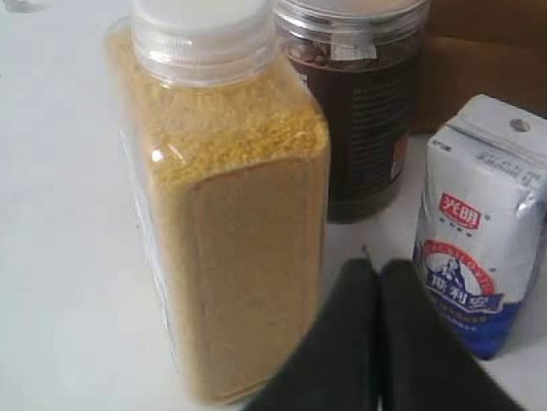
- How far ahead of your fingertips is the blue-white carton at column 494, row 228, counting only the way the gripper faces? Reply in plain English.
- The blue-white carton is 10 cm ahead.
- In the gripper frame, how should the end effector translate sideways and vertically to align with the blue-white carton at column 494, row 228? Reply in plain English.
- Move 4 cm right and 4 cm down.
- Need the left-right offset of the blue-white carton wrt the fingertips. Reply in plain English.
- Roughly 4 cm right.
